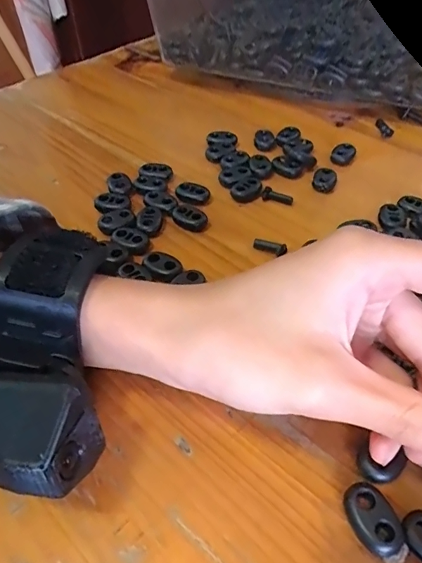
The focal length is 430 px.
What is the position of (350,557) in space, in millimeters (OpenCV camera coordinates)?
(46, 91, 143)

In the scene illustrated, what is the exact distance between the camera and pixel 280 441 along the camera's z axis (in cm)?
16.9

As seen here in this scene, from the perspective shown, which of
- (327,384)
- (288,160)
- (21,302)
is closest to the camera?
(327,384)

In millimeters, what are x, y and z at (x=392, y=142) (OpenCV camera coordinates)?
(135, -103, 322)

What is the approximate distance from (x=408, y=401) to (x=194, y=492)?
0.08 metres

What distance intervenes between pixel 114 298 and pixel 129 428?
2.20 inches

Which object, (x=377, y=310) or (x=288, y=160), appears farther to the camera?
(x=288, y=160)

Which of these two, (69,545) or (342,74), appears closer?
(69,545)

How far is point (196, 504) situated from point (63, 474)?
5.0 cm

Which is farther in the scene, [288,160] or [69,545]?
[288,160]

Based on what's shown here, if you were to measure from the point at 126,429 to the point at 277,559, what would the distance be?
0.07m

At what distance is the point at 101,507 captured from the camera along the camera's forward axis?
15.3cm

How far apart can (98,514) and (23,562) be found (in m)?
0.03

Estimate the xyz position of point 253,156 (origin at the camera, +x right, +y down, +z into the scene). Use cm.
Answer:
(2.9, -8.6, 29.9)

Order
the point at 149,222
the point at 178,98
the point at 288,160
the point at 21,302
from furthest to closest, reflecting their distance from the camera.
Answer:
the point at 178,98 > the point at 288,160 > the point at 149,222 > the point at 21,302

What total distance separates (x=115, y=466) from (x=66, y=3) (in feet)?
4.78

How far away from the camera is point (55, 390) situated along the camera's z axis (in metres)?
0.14

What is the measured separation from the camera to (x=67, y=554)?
0.468ft

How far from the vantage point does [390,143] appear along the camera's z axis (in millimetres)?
322

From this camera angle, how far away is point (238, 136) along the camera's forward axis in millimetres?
319

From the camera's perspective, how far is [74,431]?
13.2 centimetres

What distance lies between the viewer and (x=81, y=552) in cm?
14.3

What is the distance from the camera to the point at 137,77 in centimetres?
38.8
